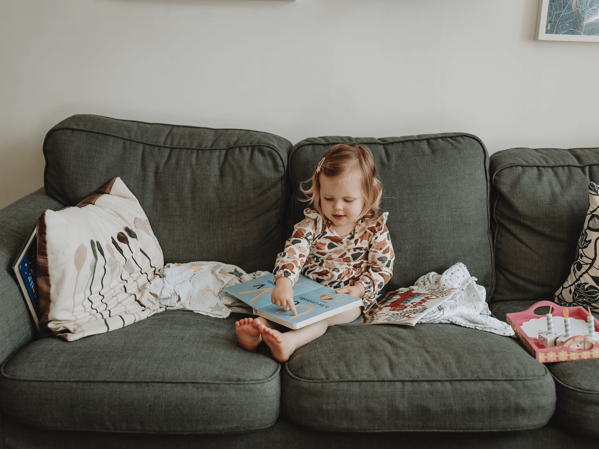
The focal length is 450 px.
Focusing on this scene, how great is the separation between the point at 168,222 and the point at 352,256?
650 mm

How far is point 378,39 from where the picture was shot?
1.78 metres

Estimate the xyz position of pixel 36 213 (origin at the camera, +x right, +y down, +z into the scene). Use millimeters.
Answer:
(-856, -35, 1487)

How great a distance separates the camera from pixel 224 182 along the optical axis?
158 cm

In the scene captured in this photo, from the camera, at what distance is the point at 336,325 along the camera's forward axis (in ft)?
4.43

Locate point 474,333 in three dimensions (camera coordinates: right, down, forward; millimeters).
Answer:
(491, 305, 1257)

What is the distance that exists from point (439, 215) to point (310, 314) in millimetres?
590

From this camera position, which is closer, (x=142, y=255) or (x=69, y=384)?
(x=69, y=384)

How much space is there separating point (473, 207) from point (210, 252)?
921mm

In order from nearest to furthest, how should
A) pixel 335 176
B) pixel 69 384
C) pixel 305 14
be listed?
pixel 69 384
pixel 335 176
pixel 305 14

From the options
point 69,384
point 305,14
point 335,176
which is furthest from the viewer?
point 305,14

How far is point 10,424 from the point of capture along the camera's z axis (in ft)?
3.78

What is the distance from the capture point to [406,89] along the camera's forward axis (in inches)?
71.9

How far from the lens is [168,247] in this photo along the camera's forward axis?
159cm

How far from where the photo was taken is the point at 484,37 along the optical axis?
5.81ft

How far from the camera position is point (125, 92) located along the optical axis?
1.86m

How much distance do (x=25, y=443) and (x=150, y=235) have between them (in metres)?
0.67

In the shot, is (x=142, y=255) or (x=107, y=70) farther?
(x=107, y=70)

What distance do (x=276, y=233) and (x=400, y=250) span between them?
44 cm

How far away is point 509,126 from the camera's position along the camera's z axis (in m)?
1.86

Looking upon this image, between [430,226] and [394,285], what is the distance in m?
0.24

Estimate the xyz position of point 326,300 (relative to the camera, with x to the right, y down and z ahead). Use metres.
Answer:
(0.08, 0.22, 1.32)
